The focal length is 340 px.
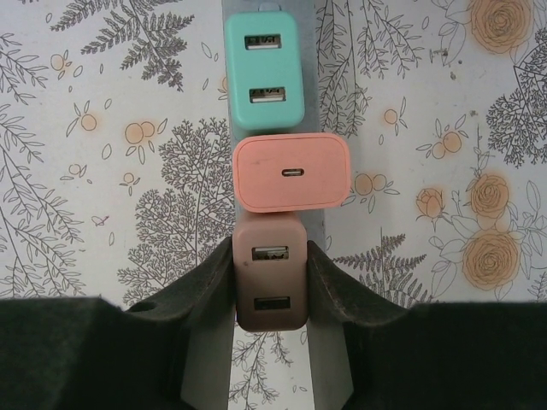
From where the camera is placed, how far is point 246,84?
0.380ft

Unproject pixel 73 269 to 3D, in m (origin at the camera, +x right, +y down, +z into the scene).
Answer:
(-0.113, 0.037, 0.187)

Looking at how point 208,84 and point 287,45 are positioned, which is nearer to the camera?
point 287,45

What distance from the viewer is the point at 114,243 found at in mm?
188

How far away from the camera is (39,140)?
0.18 metres

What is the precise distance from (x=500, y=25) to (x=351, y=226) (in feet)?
0.49

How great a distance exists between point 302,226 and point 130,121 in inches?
4.80

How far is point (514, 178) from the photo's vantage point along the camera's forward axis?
8.29 inches

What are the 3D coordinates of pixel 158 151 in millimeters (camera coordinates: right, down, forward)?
(-65, -29, 186)

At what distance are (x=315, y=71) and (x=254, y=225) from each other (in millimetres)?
90

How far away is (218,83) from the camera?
18.6cm

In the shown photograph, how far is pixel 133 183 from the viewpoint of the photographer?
18.6 centimetres

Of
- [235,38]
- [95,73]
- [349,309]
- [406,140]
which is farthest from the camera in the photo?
[406,140]

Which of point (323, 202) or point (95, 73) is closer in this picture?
point (323, 202)

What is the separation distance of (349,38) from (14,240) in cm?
21.7

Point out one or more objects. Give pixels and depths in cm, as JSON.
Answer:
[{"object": "brown plug", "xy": [271, 286], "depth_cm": 11.9}]

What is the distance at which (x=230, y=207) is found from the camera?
7.60 inches

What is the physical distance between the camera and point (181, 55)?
18.2 centimetres
